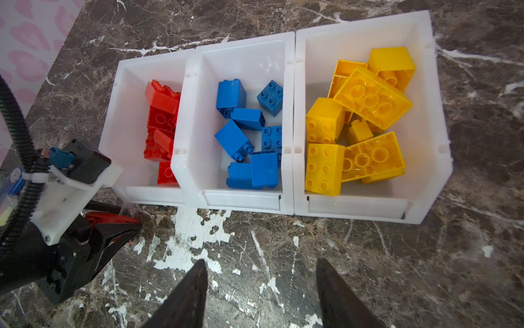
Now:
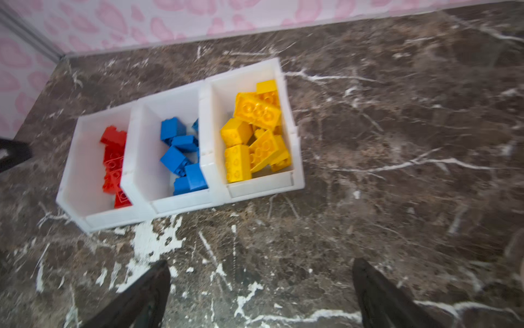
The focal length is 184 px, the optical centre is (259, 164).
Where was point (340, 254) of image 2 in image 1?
[442, 322]
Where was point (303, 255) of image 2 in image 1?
[386, 305]
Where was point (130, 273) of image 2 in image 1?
[169, 252]
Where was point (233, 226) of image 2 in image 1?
[296, 238]
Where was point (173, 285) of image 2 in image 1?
[216, 283]
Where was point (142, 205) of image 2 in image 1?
[193, 192]
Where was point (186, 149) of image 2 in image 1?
[247, 125]
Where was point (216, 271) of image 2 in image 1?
[268, 285]
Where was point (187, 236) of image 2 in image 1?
[237, 232]
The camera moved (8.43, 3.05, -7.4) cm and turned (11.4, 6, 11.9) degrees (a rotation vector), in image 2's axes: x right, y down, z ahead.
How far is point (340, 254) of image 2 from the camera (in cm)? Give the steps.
Match in image 1: (442, 322)
Lens distortion: small, but non-square pixels can throw off triangulation
Depth by eye: about 24.7 cm
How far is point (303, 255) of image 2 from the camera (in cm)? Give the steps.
Match in image 1: (386, 305)
Lens distortion: small, but non-square pixels can throw off triangulation
Depth by eye: about 25.5 cm
